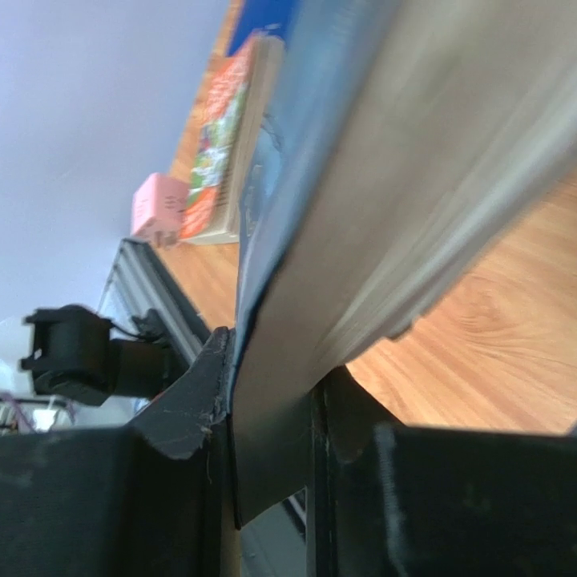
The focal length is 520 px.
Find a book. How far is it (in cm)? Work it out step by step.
Pixel: (242, 82)
Edge pixels: (203, 243), (255, 34)
Apparent size = √((255 − 203)² + (243 − 34)²) = 215 px
Physical size ≈ 21.2 cm
Depth = focal length × physical size / apparent size = 520 × 21.2 / 215 = 51.3 cm
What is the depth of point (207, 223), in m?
0.51
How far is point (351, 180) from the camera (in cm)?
9.4
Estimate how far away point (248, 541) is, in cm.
40.5
